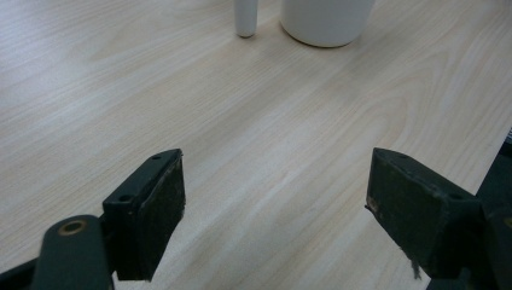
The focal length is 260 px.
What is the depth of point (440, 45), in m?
0.224
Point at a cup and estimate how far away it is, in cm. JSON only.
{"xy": [326, 21], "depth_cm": 19.4}
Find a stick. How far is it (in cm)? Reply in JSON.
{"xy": [244, 18], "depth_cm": 20.0}
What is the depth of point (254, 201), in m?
0.136
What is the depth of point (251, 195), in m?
0.138
